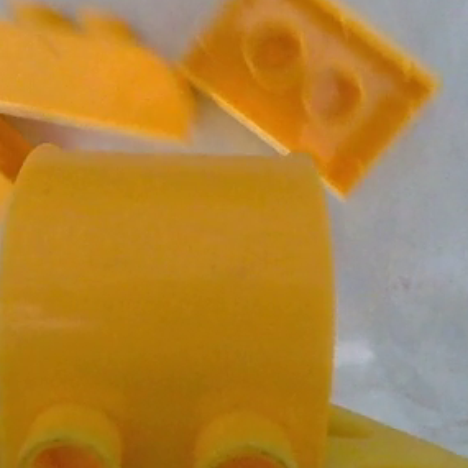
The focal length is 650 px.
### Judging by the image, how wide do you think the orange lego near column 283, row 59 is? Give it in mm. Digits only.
32

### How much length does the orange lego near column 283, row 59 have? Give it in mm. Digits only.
46

